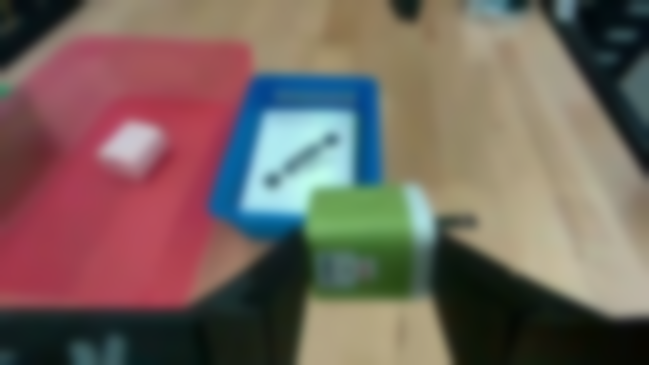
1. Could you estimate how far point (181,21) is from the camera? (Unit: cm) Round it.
about 48 centimetres
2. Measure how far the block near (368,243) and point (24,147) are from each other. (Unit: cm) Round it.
about 34 centimetres
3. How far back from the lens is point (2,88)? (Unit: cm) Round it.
about 29 centimetres
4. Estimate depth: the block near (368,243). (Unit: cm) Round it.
about 9 centimetres
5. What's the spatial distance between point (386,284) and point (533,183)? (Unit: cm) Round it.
about 27 centimetres
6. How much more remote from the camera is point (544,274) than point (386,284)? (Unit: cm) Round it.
about 15 centimetres
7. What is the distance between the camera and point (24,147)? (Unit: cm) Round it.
about 28 centimetres
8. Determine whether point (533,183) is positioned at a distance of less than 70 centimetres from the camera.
yes
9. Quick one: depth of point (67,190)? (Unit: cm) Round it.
about 29 centimetres
